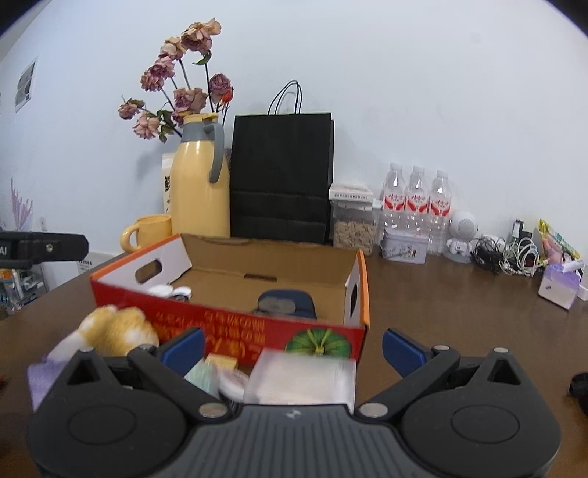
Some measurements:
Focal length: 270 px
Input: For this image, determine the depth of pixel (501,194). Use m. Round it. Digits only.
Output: 0.60
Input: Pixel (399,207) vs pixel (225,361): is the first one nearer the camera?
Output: nope
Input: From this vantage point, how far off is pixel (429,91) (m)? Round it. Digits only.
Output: 0.56
